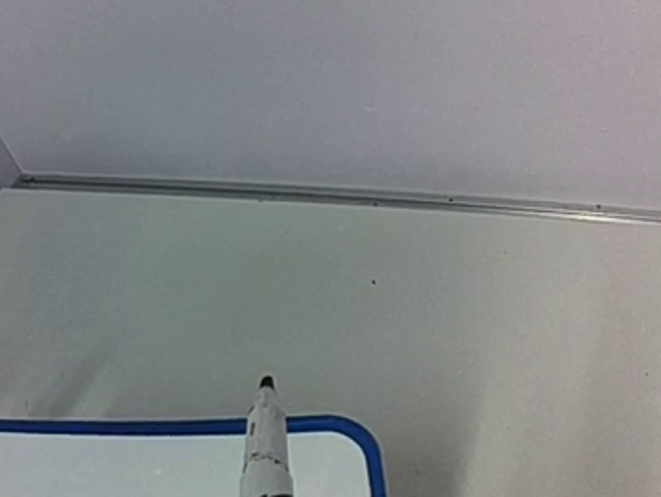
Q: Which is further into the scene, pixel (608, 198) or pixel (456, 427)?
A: pixel (608, 198)
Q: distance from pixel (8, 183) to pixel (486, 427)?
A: 82.3 centimeters
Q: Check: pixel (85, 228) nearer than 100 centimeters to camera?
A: yes
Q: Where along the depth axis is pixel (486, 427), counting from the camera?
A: 44.7 centimeters
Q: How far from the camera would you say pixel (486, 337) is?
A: 50.4 centimeters
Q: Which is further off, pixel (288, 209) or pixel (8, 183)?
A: pixel (8, 183)
